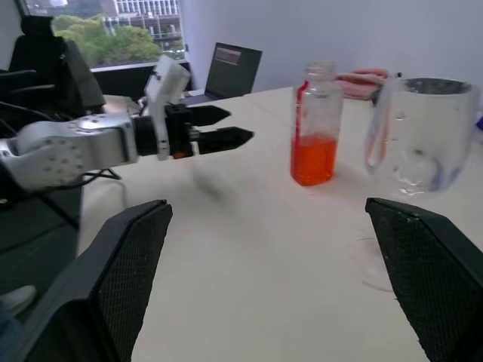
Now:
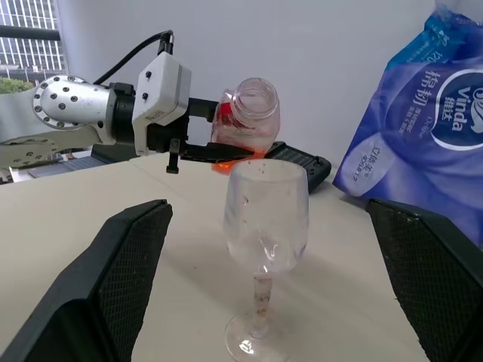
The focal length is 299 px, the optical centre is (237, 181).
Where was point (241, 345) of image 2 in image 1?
[366, 268]
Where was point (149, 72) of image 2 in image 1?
moved
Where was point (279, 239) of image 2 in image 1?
[433, 160]
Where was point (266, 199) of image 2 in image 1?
[425, 114]
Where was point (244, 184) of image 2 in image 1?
[401, 97]
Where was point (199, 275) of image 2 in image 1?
[319, 202]
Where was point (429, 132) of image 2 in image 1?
out of view
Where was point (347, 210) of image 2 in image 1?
out of view
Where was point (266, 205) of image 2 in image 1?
[424, 121]
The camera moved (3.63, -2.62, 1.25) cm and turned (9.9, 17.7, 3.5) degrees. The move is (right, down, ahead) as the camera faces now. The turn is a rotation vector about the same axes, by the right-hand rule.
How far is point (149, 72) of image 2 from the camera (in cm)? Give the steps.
In image 1: it moved, so can't triangulate
Depth by eye ~ 22.8 cm
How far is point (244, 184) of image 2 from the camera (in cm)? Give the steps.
In image 1: (401, 97)
Lens distortion: small
With the camera's turn undone = (401, 97) rotated by (-9.9, -17.7, -3.5) degrees = (289, 151)
Disparity in x = 289 - 244 = 45 px
Pixels from centre = 289 - 237 = 52 px
Depth = (focal length * move right - pixels from centre * move ahead) / disparity = (299 * 3.63 - 52 * 1.25) / 45 = (1085.37 - 65) / 45 = 1020.37 / 45 = 22.7 cm
